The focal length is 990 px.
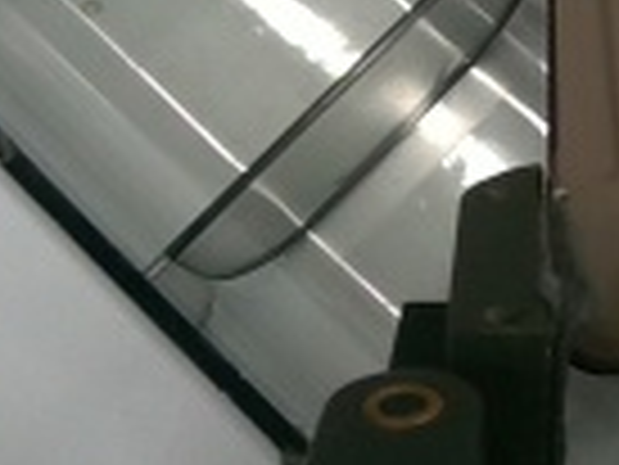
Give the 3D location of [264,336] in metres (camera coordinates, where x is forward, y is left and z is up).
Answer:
(0.134, 0.005, -0.014)

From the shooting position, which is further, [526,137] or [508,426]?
[526,137]

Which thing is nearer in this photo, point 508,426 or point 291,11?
point 508,426

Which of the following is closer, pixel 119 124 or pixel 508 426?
pixel 508 426

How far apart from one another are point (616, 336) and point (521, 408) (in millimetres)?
20

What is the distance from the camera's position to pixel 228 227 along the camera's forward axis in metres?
0.120

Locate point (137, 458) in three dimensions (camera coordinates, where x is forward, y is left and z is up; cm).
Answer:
(13.5, 2.1, -2.9)

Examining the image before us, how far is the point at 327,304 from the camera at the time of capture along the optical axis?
0.436 ft

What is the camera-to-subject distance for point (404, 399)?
0.074m

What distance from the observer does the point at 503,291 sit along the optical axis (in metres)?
0.082

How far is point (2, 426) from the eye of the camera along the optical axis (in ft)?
0.460

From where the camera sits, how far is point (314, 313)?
0.133m

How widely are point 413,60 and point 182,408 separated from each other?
0.178ft

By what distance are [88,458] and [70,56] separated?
5.6cm

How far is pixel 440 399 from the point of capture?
2.87 inches

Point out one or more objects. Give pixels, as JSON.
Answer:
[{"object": "slim brownish stick", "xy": [589, 38]}]

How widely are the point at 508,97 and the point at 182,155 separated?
45 millimetres

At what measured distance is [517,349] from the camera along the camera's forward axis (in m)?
0.076
